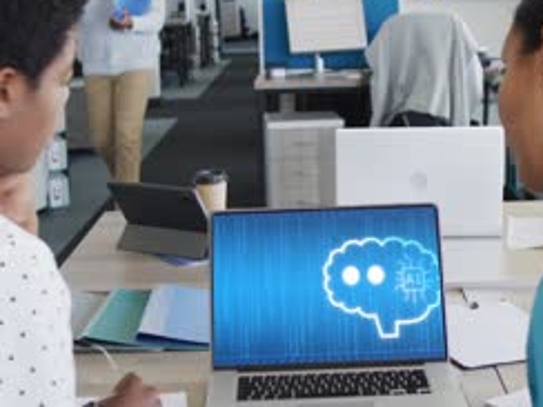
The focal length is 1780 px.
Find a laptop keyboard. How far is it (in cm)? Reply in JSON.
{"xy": [332, 385], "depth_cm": 261.2}
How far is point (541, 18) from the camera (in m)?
2.364
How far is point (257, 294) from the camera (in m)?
2.687
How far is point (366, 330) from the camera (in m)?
2.678
